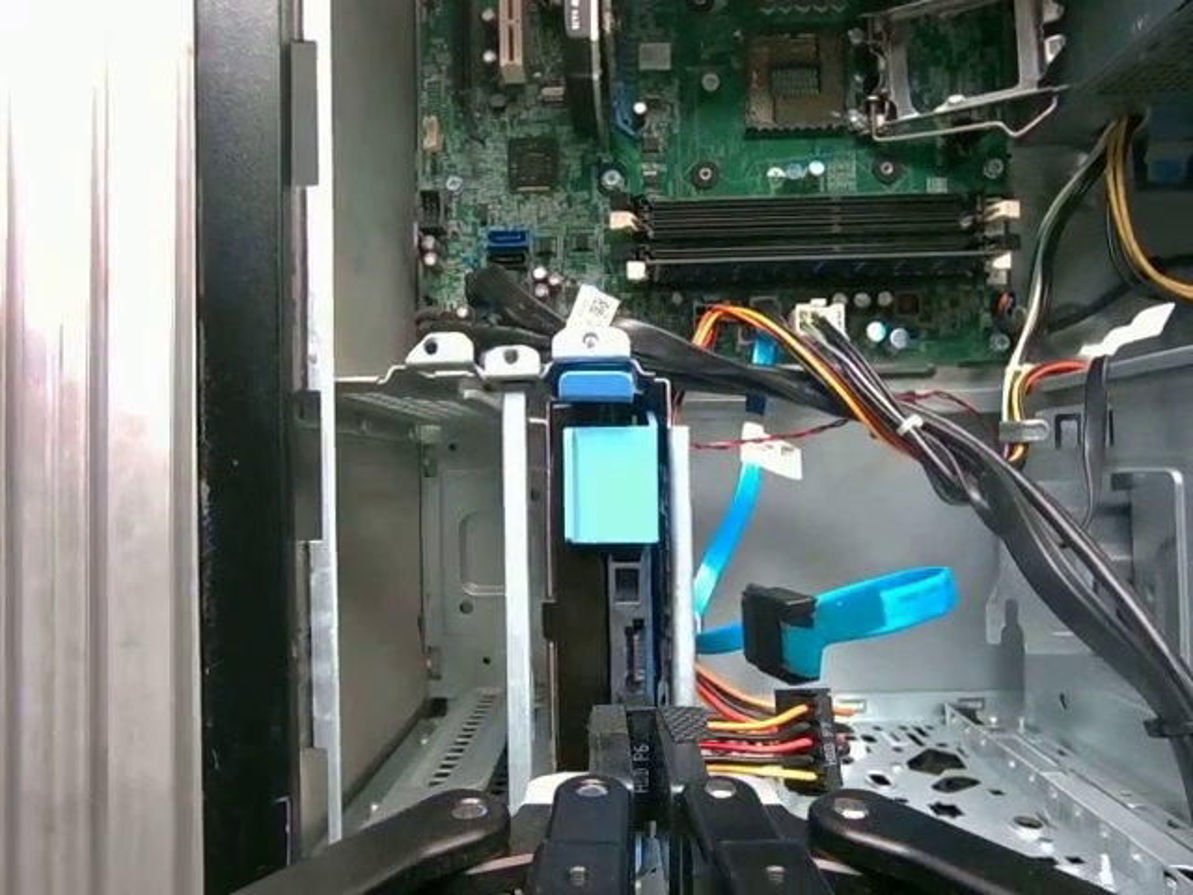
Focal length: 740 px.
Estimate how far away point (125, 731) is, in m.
0.33
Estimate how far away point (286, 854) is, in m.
0.15
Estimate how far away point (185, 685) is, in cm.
33.0
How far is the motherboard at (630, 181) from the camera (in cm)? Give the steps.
Actual size ~ 24.2 cm
Opposite edges: (420, 181), (1007, 181)
Apparent size = 1007 - 420 = 587 px
Depth = focal length * actual size / apparent size = 740 * 24.2 / 587 = 30.5 cm
